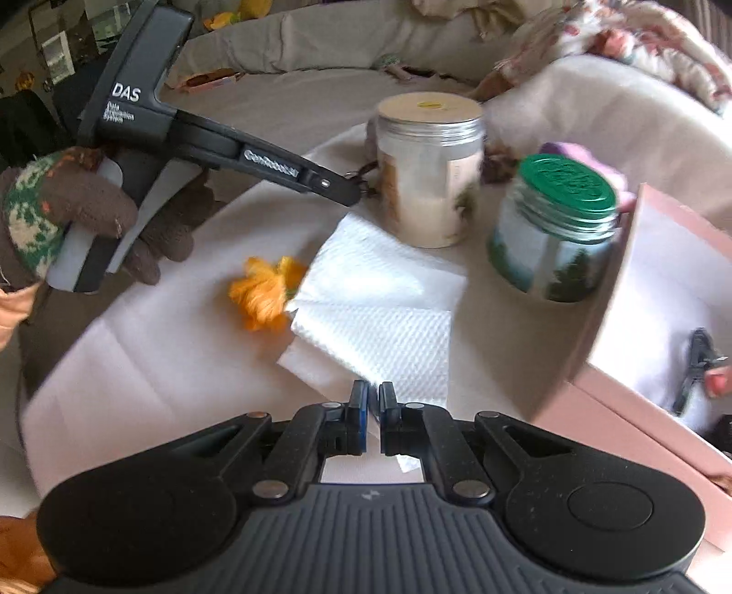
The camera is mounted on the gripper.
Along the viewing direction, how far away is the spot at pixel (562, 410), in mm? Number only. 135
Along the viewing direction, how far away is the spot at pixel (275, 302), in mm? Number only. 205
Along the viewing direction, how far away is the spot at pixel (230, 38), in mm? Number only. 1136
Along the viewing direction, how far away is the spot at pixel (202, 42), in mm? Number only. 1230
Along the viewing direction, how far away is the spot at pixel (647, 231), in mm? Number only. 208
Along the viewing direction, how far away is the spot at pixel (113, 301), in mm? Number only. 269
